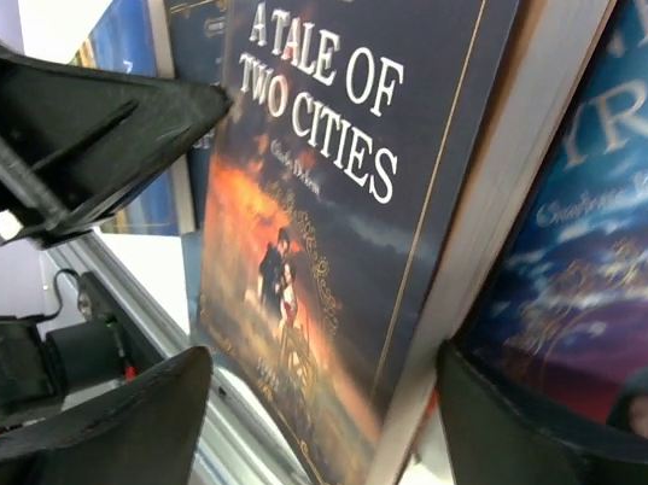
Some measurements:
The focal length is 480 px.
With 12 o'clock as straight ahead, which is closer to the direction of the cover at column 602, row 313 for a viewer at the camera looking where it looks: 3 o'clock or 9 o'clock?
3 o'clock
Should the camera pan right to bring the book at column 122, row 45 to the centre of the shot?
no
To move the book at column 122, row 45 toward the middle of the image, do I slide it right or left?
right
